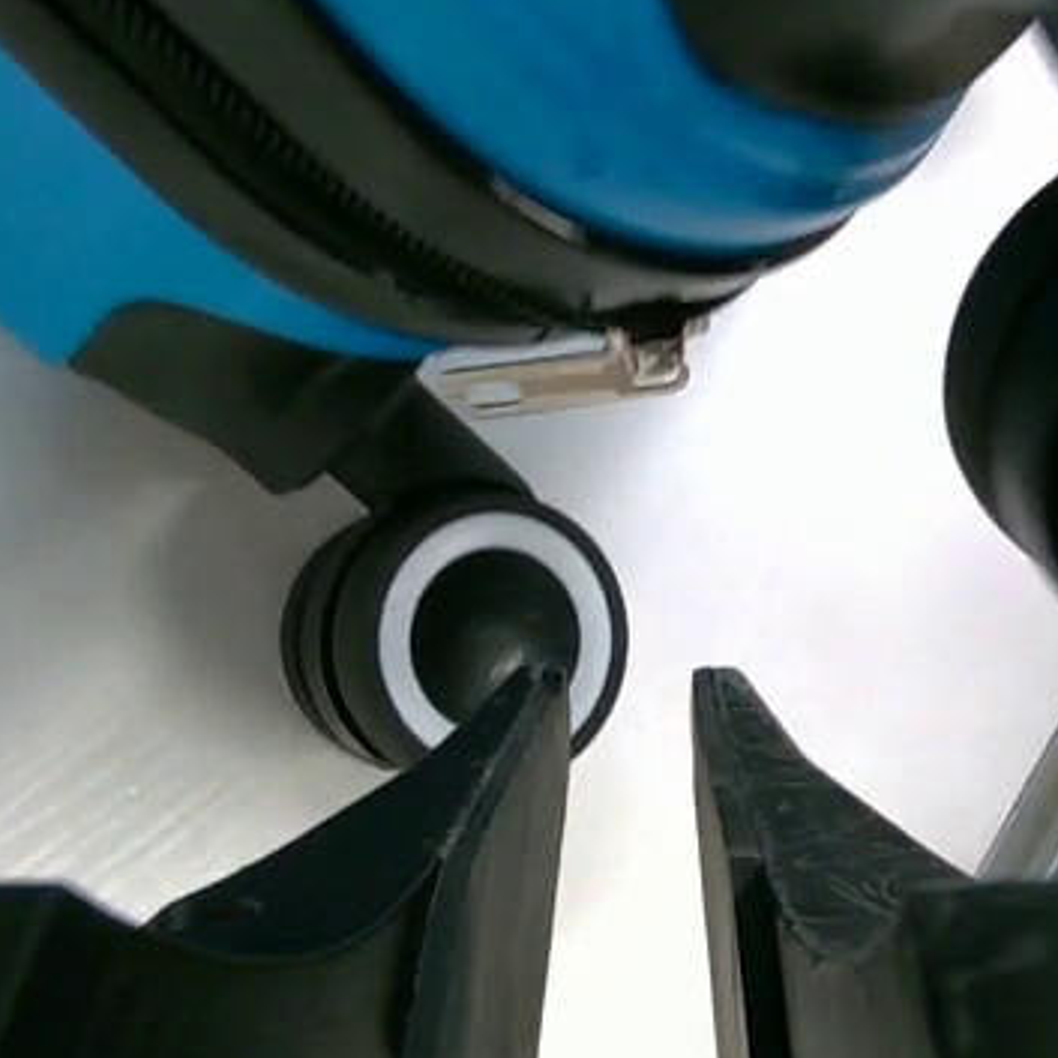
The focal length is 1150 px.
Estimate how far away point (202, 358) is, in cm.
17.8
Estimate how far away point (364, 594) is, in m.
0.21
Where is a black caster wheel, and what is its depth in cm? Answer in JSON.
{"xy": [412, 615], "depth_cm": 21.0}
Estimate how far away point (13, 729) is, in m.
0.19
